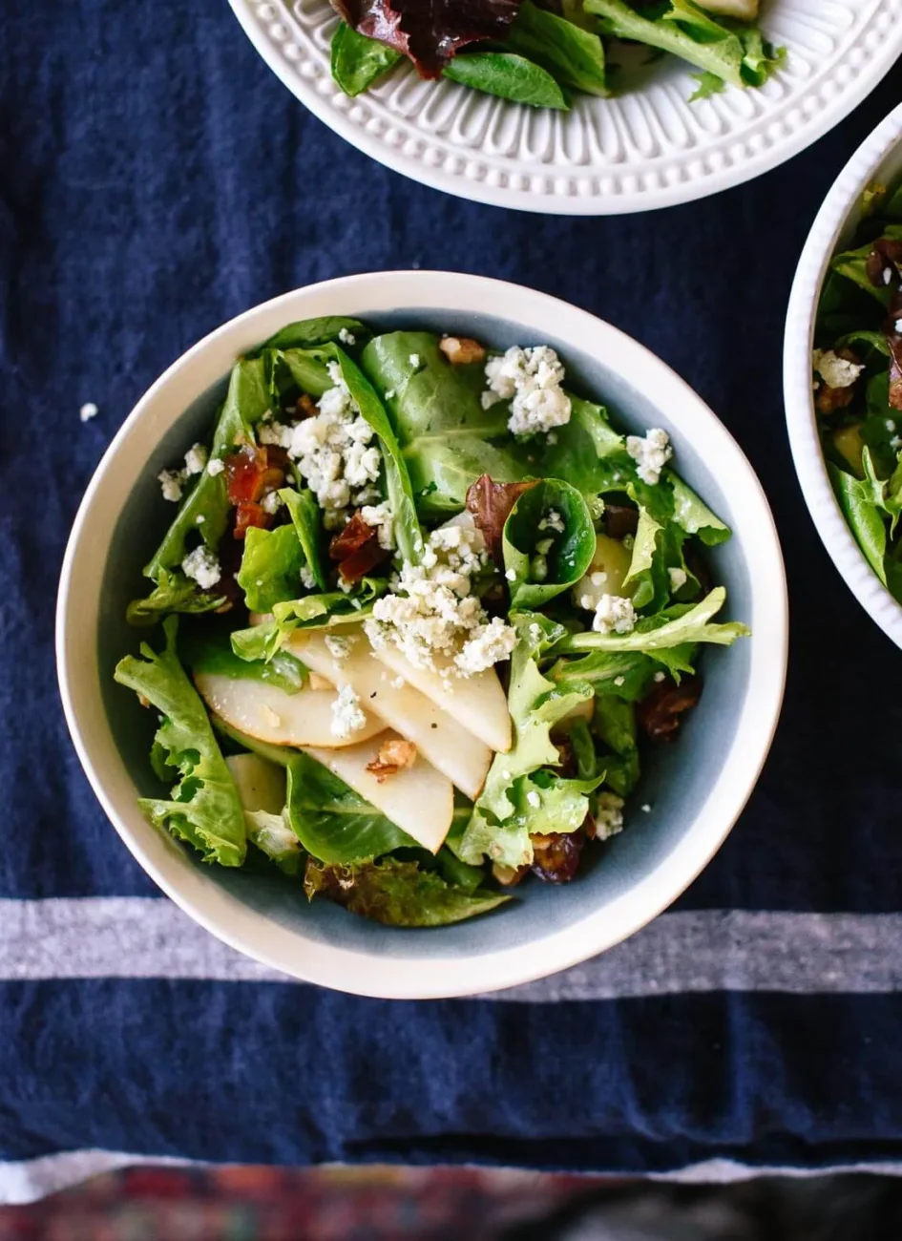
Not the length, the width: how wide is the blue and white ceramic bowl seen at (673, 773) in centimeters? Return JSON.
Answer: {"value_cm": 18.0}
Give an estimate of the distance between the sliced pear seen at (400, 707) and the blue and white ceramic bowl seen at (673, 773). Measure in centimeters. Return JSON.
Answer: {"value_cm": 7.4}
I'd like the distance from the camera to the sliced pear seen at (400, 707). Measure in centimeters. Return JSON.
Answer: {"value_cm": 47.0}
